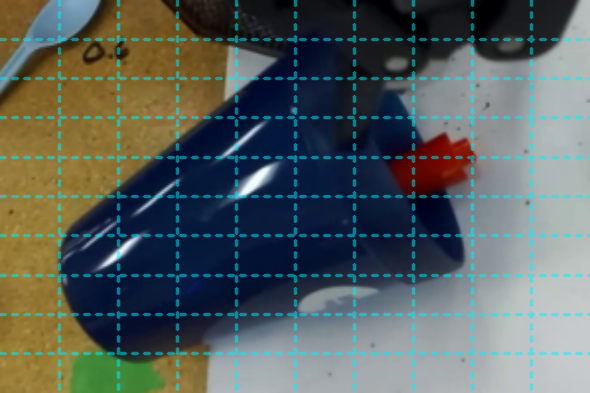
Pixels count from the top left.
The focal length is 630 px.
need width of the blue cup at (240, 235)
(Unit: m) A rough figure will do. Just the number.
0.07
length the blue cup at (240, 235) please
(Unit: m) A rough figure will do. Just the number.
0.13
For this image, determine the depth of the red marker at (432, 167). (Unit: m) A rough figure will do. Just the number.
0.20
